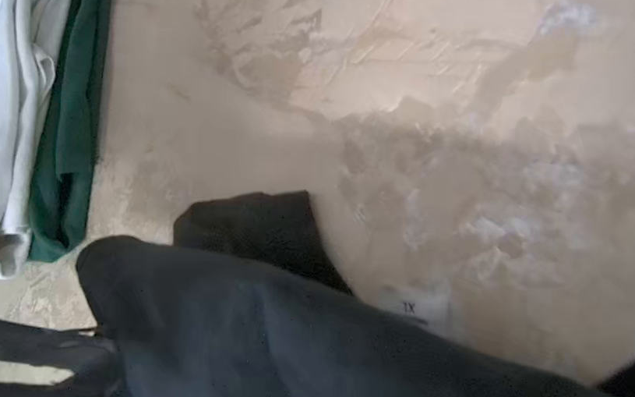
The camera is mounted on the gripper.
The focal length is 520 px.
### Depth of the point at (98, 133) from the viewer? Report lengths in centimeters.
35.0

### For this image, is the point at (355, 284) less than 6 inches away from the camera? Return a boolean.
False

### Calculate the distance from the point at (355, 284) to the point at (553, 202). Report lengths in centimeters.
8.1

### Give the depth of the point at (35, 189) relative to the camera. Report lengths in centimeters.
33.8

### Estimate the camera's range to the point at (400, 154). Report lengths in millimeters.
203

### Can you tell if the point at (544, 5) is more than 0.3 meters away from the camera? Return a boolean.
False

